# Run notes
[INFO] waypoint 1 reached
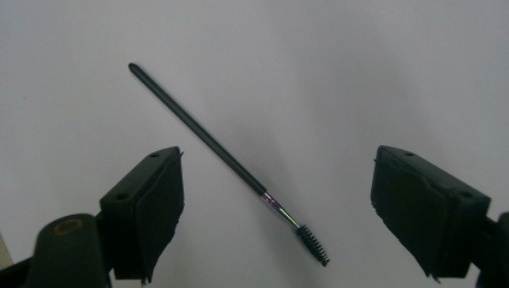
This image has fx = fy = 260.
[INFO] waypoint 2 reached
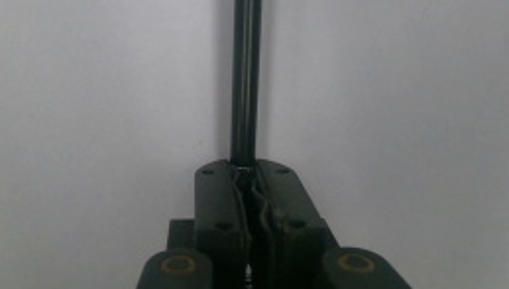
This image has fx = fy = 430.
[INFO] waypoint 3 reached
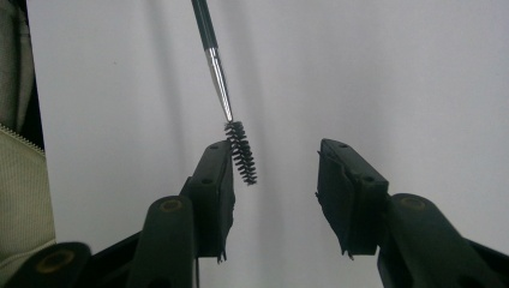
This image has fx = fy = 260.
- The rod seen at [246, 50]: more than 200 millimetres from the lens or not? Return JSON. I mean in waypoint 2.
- {"answer": false}
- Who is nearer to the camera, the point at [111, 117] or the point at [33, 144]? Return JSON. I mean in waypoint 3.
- {"answer": "point at [111, 117]"}
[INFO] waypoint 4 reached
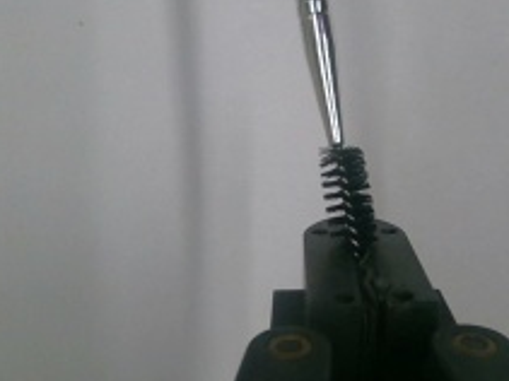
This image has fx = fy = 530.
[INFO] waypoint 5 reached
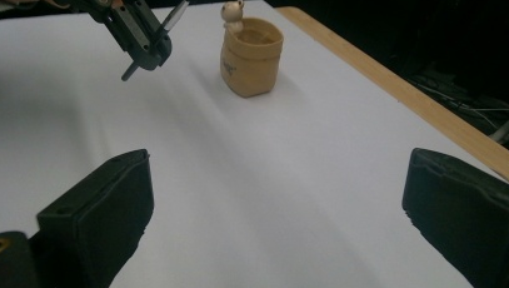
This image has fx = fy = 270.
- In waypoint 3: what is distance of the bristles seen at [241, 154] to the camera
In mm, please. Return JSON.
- {"answer_mm": 121}
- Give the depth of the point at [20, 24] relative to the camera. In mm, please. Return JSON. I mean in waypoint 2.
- {"answer_mm": 99}
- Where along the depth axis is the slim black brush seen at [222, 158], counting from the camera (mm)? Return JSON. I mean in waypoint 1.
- {"answer_mm": 162}
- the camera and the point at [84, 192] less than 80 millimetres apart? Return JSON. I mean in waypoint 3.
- {"answer": false}
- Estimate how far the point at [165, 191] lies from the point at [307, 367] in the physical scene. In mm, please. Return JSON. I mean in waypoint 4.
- {"answer_mm": 103}
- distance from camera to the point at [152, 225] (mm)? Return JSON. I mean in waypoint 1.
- {"answer_mm": 71}
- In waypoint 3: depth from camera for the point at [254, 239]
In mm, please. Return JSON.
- {"answer_mm": 179}
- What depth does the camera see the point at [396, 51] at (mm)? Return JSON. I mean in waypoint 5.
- {"answer_mm": 1511}
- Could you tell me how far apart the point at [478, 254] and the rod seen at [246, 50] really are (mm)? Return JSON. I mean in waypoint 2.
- {"answer_mm": 85}
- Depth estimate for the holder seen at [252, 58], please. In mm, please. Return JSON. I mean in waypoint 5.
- {"answer_mm": 323}
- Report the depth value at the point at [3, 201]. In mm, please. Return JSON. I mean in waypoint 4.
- {"answer_mm": 162}
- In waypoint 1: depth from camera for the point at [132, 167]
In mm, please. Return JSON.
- {"answer_mm": 165}
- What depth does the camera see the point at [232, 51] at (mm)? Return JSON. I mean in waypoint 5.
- {"answer_mm": 330}
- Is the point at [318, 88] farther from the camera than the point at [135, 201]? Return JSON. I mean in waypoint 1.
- {"answer": true}
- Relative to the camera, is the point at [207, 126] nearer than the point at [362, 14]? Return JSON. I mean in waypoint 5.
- {"answer": true}
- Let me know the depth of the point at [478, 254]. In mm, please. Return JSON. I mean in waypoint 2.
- {"answer_mm": 123}
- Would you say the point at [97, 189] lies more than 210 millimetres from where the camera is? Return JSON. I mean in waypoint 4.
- {"answer": false}
